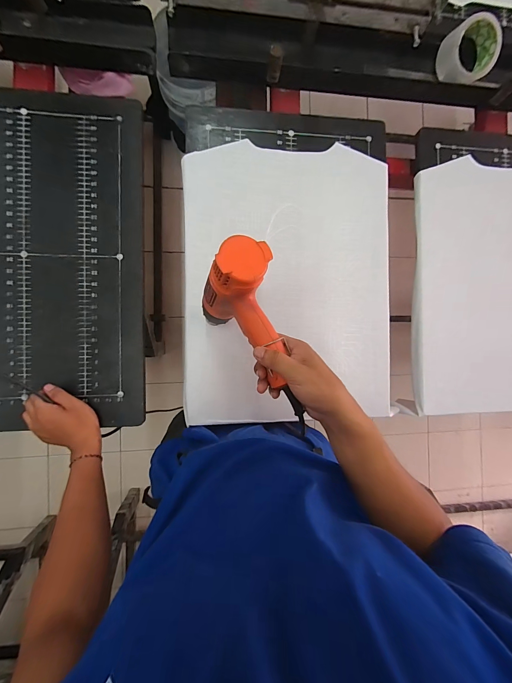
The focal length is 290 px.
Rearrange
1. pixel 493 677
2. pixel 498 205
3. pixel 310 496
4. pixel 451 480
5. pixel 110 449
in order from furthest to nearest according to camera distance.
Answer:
pixel 451 480 → pixel 110 449 → pixel 498 205 → pixel 310 496 → pixel 493 677

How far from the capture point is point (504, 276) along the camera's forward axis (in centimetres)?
63.7

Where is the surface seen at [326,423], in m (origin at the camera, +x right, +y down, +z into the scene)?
(0.084, 0.097, 0.345)

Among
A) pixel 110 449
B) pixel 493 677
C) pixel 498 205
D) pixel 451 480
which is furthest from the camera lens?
pixel 451 480

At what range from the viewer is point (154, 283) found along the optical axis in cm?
134.2

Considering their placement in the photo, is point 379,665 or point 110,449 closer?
point 379,665

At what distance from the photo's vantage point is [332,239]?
575 millimetres

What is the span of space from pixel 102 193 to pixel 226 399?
0.444 metres

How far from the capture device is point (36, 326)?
50.6 cm

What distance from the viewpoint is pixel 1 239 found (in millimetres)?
498

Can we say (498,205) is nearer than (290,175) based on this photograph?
No

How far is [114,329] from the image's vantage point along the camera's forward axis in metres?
0.531

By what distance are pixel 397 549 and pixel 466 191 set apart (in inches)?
27.16

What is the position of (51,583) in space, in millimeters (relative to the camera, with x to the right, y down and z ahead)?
(-239, 281, 340)

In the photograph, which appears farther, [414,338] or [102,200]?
[414,338]

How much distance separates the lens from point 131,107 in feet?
1.745

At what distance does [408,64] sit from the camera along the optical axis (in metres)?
0.608

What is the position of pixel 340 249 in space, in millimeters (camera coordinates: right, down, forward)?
(168, -182, 577)

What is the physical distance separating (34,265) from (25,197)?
123 millimetres

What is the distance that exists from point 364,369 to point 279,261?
27.3 centimetres

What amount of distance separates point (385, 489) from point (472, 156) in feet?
2.356

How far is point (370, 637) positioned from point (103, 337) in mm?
529

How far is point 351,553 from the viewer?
24.5 cm
